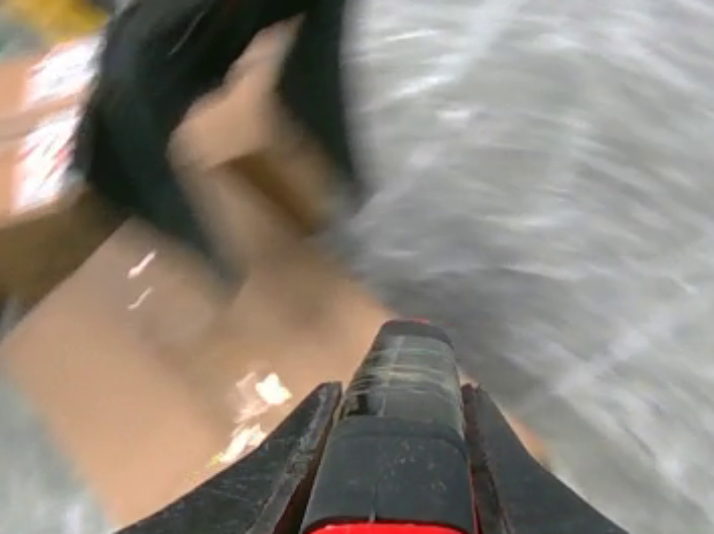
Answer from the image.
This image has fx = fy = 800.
Query: How far does the spot at pixel <626, 256> lie from the point of view of this shot, in mm? Leave out the unit.
Result: 467
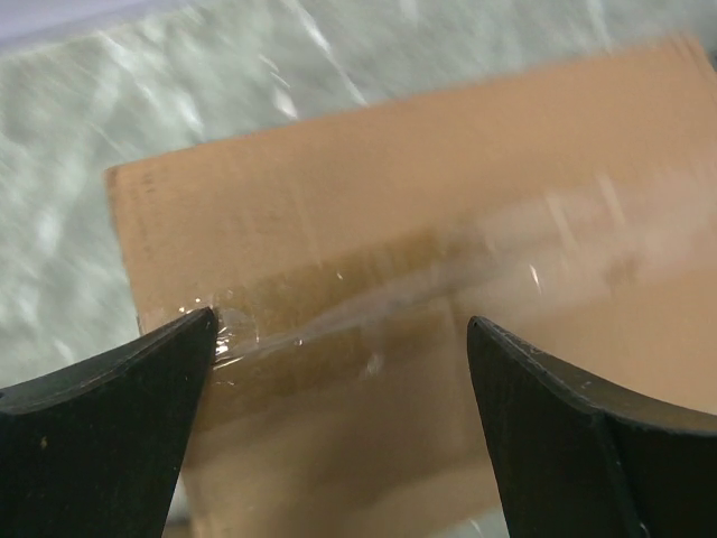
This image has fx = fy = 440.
Query: How far does the spot at pixel <651, 237> lie from the point of view of this shot, in mm? Leave out the unit.
Result: 178
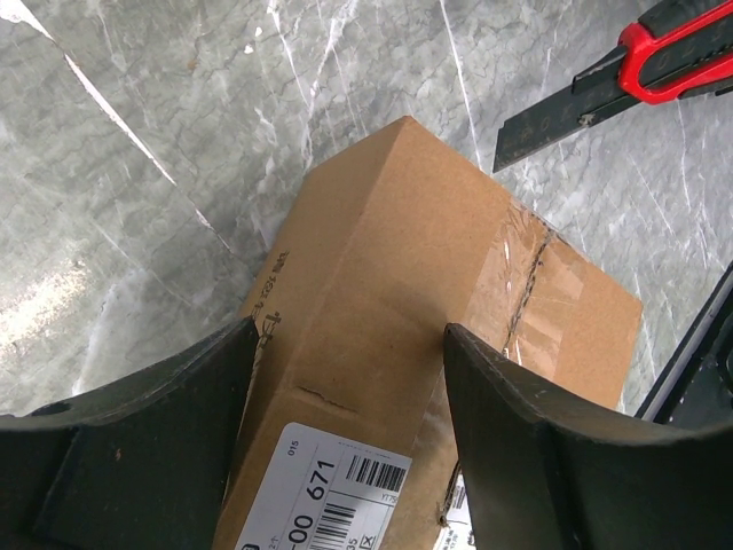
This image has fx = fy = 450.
Query: How far does the spot at pixel <415, 435> lie from the point of view of this shot, in mm? Leave out the unit.
Result: 143
